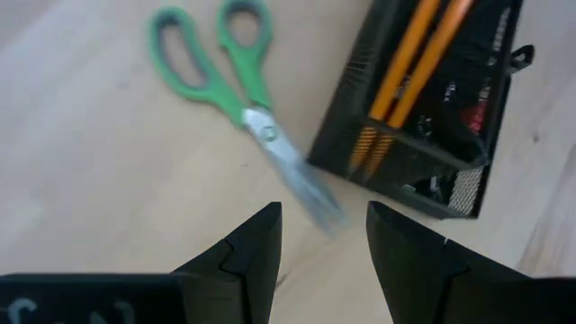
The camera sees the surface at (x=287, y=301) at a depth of 18.5 cm.
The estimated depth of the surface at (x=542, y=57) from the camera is 24.9 cm.
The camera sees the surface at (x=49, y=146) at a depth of 18.4 cm.
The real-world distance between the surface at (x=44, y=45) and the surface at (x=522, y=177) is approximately 36.0 cm.
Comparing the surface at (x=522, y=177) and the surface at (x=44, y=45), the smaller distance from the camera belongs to the surface at (x=44, y=45).
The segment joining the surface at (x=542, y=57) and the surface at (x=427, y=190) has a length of 18.4 cm.
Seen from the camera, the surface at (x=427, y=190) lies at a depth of 18.2 cm.
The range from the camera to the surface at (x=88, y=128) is 18.9 cm.
